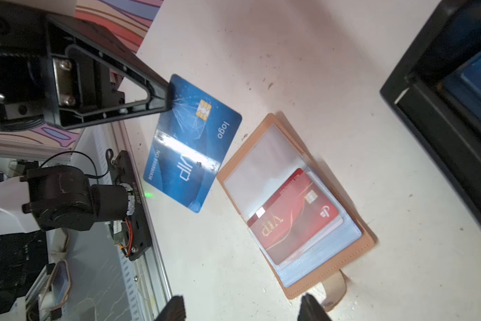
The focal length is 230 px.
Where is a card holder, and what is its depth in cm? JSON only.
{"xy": [269, 155], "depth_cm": 25.6}
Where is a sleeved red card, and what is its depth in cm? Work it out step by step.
Position in the image: (297, 213)
Endpoints: (259, 241), (320, 189)
Size in the image = √((320 − 259)² + (241 − 189)²) = 80 px
True size ≈ 8.4 cm
Depth = focal length × true size ÷ size in the image = 230 × 8.4 ÷ 80 = 24.1 cm
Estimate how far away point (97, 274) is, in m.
0.521
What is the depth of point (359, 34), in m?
0.214
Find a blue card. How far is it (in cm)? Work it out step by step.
Position in the image: (196, 129)
Endpoints: (163, 192), (208, 95)
Size in the image = √((208 − 163)² + (192 − 95)²) = 107 px
True size ≈ 8.1 cm
Depth = focal length × true size ÷ size in the image = 230 × 8.1 ÷ 107 = 17.4 cm
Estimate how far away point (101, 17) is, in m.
0.463
